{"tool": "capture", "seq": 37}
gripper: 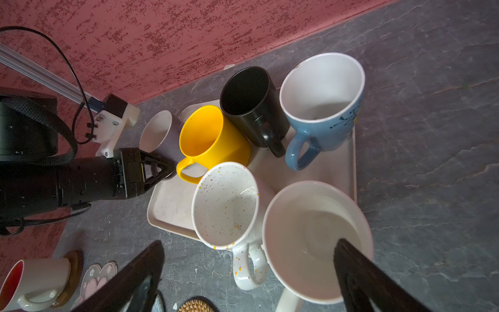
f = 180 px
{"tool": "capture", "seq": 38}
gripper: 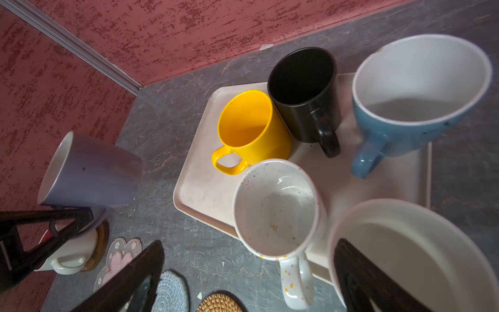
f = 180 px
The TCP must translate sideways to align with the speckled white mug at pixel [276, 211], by 0.045 metres to the right.
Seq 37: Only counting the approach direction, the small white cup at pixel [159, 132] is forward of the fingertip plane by 0.261 metres.
